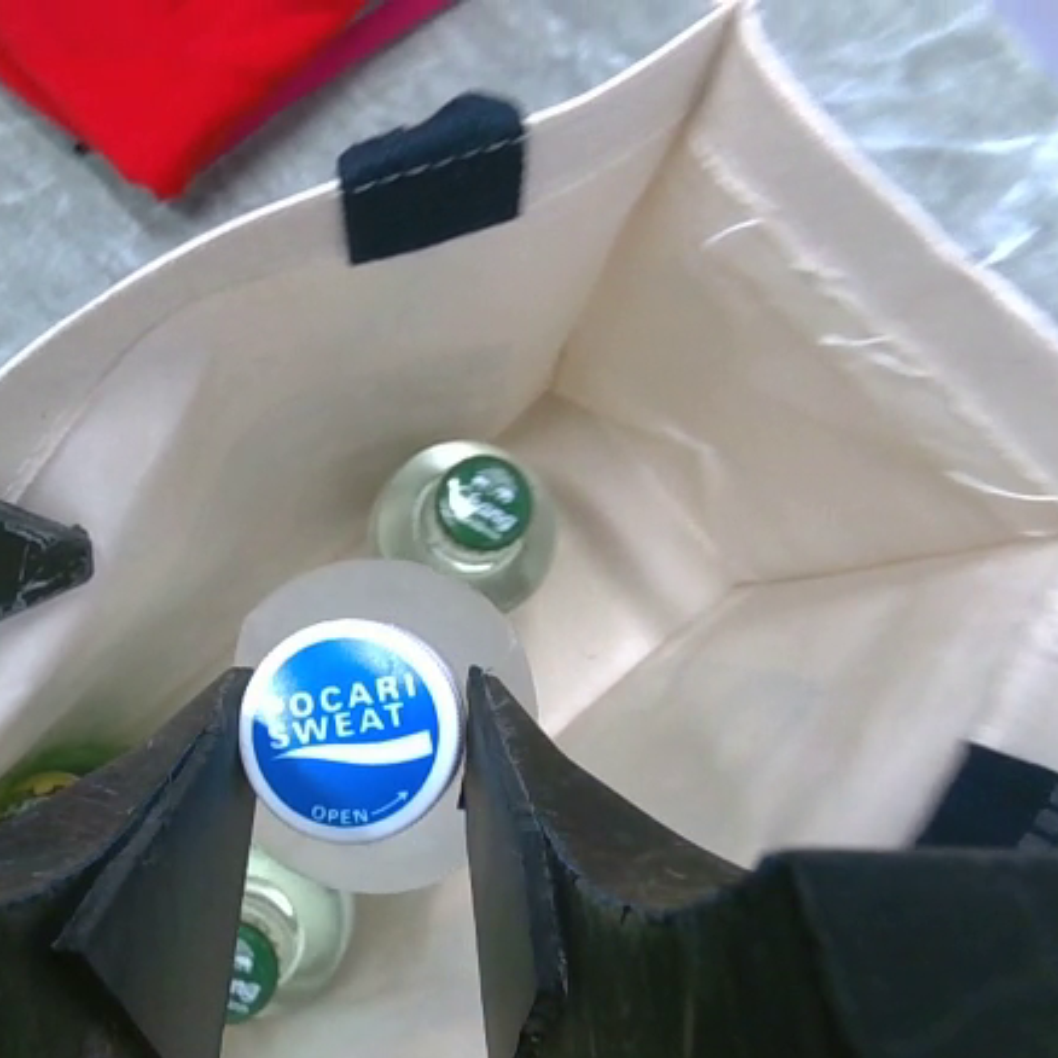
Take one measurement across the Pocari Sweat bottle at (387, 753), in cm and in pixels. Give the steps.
Real size: about 5.8 cm
Endpoints: (378, 562), (395, 890)
Apparent size = sqrt((395 - 378)^2 + (890 - 562)^2) = 328 px
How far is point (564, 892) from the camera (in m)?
0.07
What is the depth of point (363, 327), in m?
0.24
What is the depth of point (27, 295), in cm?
44.0
